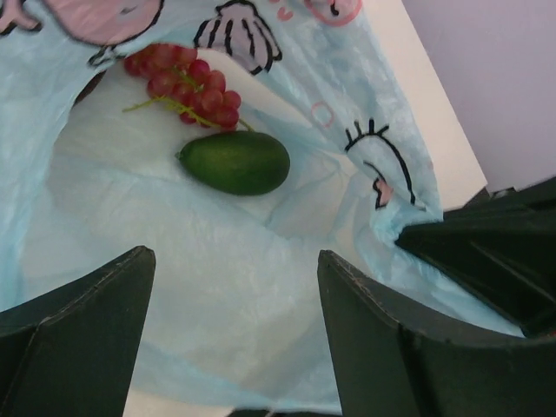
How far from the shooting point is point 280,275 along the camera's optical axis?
14.53 inches

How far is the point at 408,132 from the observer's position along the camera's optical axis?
0.194 meters

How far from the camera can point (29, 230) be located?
25.3 cm

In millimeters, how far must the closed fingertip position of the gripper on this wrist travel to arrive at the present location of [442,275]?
134

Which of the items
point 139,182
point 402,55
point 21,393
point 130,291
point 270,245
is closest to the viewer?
point 21,393

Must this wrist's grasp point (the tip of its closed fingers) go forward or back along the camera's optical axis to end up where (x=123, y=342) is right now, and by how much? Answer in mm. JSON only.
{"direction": "back", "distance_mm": 36}

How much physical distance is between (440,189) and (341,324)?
0.509 metres

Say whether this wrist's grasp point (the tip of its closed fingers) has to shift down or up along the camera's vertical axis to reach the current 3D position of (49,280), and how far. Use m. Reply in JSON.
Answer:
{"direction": "down", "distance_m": 0.032}

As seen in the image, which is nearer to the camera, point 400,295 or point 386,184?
point 400,295

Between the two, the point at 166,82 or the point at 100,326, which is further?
the point at 166,82

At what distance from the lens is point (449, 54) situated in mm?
628

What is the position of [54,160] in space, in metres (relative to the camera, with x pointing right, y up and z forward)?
(-0.171, 0.037, 0.273)

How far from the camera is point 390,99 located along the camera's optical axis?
0.614 ft

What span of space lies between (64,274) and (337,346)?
22.5cm

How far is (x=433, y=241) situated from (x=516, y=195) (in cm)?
4.9

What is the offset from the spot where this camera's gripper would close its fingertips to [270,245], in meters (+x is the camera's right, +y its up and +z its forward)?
(0.010, -0.018, 0.223)

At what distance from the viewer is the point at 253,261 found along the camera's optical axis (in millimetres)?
355

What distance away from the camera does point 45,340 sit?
69mm

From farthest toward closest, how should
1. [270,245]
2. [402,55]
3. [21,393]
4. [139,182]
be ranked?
1. [402,55]
2. [270,245]
3. [139,182]
4. [21,393]

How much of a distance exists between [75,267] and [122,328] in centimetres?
18.6

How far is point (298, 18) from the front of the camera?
174 mm

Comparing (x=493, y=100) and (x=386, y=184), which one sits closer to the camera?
(x=386, y=184)

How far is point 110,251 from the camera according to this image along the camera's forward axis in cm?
28.2

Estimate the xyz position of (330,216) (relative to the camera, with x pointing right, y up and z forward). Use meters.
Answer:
(0.056, -0.009, 0.414)

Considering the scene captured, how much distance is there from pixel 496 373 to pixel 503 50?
0.662 meters

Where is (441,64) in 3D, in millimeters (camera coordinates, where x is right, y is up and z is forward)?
(268, 236, 641)

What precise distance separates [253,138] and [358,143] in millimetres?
130
